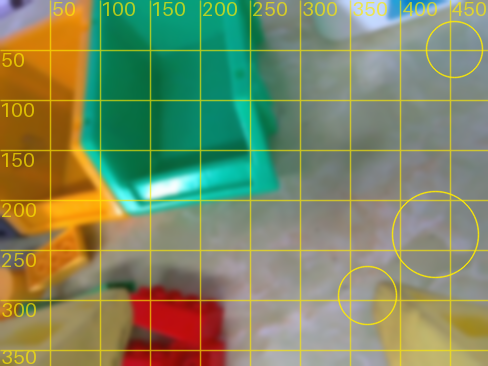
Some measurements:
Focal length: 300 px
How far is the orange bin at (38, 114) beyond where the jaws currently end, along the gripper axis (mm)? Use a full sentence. The forward distance from the fingertips along the gripper's pointing direction to the orange bin at (38, 114) is 226 millimetres.
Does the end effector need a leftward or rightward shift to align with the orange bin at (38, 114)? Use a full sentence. The orange bin at (38, 114) lies to the gripper's left.
